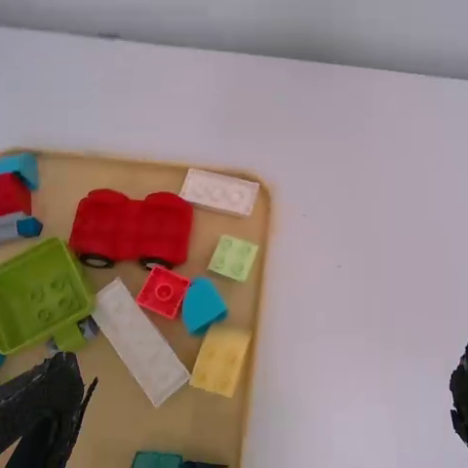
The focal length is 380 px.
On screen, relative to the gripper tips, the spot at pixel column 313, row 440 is lower.
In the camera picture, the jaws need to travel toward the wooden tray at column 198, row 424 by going down.
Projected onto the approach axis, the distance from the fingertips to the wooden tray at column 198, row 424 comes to 11.7 cm.
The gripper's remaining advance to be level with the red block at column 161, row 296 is 16.8 cm.
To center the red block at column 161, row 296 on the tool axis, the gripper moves 7.8 cm left and 9.4 cm down.
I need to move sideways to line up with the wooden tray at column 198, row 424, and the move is 4.8 cm left.
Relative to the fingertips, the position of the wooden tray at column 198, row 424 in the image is lower.
